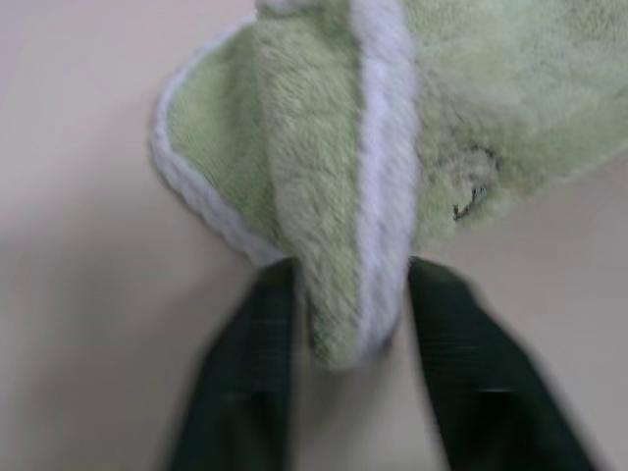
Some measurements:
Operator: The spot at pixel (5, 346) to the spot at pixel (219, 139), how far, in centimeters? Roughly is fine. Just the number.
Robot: 9
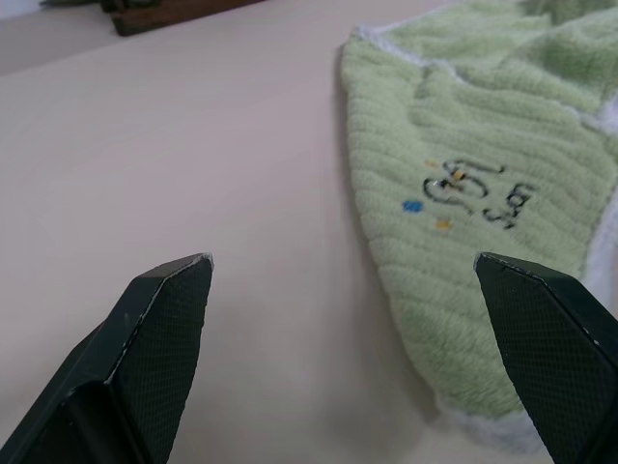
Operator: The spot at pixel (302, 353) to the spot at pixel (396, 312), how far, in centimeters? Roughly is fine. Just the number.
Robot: 4
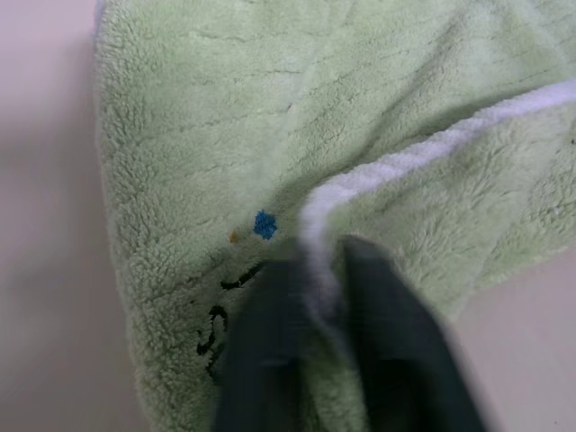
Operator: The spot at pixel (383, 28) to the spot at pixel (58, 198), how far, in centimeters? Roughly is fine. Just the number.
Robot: 14
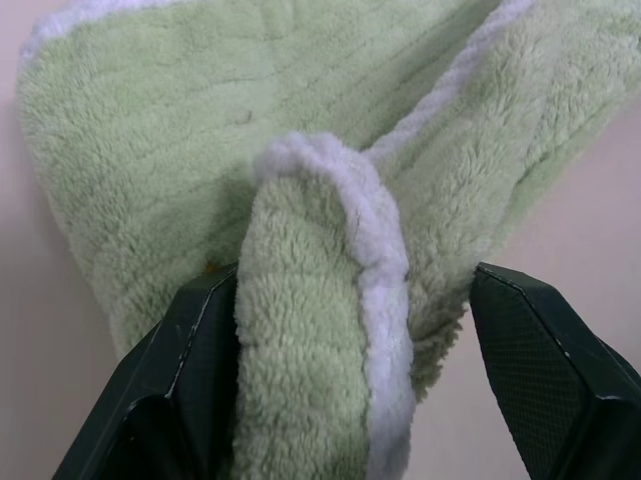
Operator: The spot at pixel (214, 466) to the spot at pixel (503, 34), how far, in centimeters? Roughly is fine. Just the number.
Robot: 12
